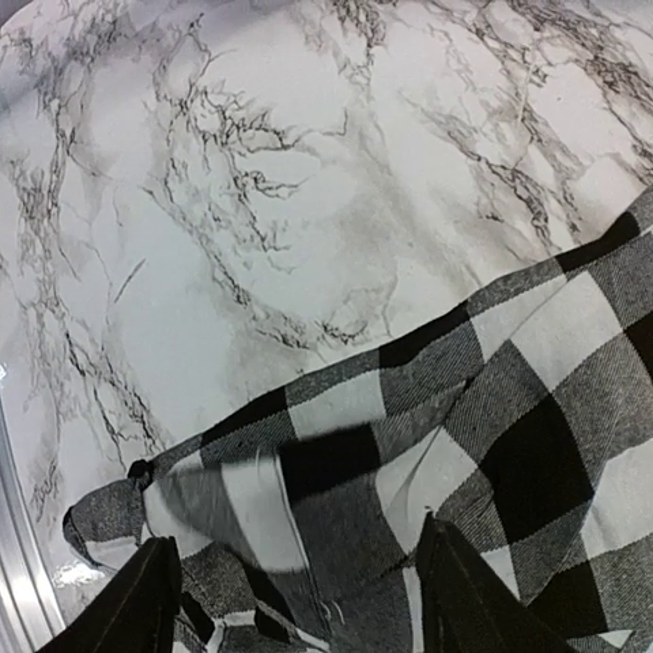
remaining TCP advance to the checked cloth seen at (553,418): 52 millimetres
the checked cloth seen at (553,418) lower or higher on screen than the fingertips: higher
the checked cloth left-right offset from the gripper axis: right 93 millimetres
